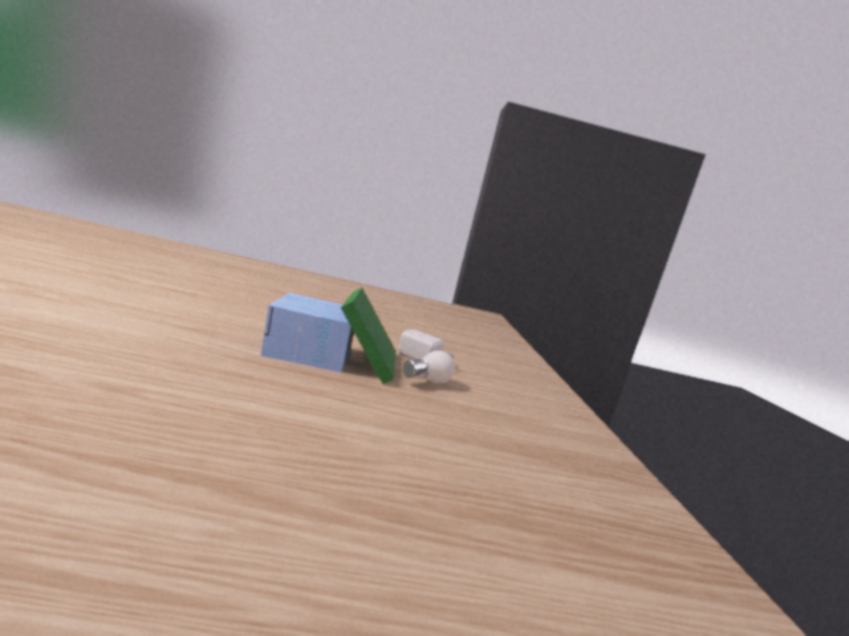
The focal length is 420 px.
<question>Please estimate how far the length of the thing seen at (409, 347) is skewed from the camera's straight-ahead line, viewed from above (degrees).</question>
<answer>63</answer>
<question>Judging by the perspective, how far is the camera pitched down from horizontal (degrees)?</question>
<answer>12</answer>
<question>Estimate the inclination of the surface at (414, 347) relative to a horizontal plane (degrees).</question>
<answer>89</answer>
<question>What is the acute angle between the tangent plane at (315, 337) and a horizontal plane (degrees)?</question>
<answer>90</answer>
